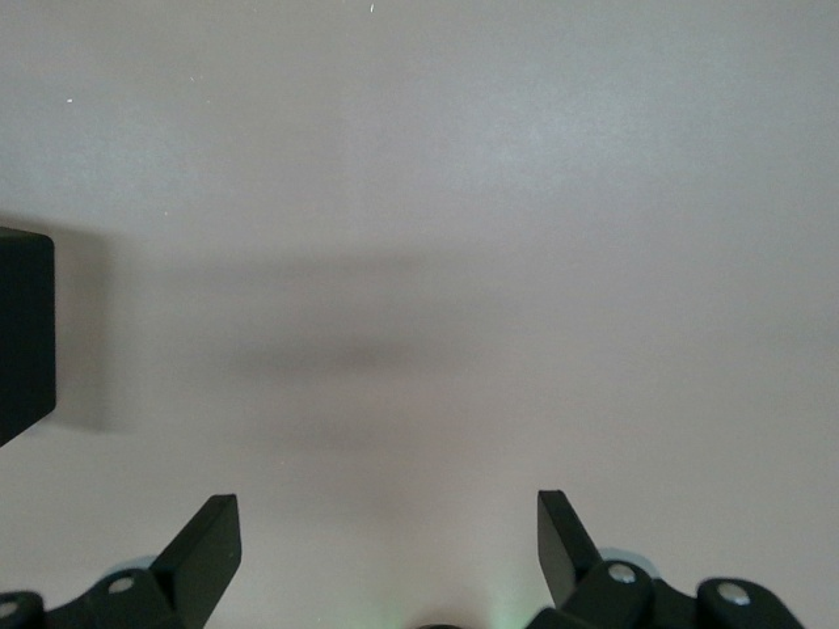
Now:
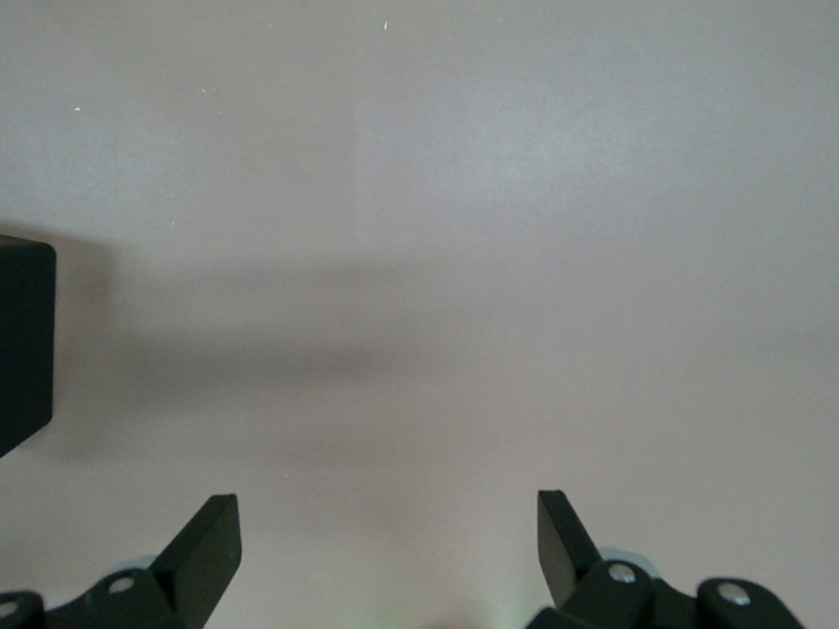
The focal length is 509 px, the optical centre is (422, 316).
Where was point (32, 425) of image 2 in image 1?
[34, 414]
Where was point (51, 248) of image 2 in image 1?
[49, 239]
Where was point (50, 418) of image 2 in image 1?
[53, 407]
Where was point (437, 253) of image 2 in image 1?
[428, 240]
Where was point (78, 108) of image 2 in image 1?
[70, 100]
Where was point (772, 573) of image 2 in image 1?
[778, 565]
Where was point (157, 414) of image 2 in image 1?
[156, 403]
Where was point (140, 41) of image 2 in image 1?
[129, 31]
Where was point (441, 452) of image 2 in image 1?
[436, 441]
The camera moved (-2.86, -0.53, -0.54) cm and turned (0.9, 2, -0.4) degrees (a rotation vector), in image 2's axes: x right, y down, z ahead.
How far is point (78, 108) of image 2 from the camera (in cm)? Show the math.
In image 1: (70, 100)
Lens distortion: small
Without the rotation = (70, 100) rotated by (-0.9, -2, 0.4) degrees = (47, 102)
Parallax in x = 47 - 78 = -31 px
Pixels from centre = 47 - 422 = -375 px
Depth = (focal length * move right - pixels from centre * move ahead) / parallax = (509 * (-2.86) - (-375) * (-0.54)) / (-31) = (-1455.74 - 202.5) / (-31) = -1658.24 / (-31) = 53.5 cm
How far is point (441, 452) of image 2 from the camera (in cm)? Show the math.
In image 1: (436, 441)
Lens distortion: small
Without the rotation = (436, 441) rotated by (-0.9, -2, 0.4) degrees = (417, 450)
Parallax in x = 417 - 441 = -24 px
Pixels from centre = 417 - 422 = -5 px
Depth = (focal length * move right - pixels from centre * move ahead) / parallax = (509 * (-2.86) - (-5) * (-0.54)) / (-24) = (-1455.74 - 2.7) / (-24) = -1458.44 / (-24) = 60.8 cm
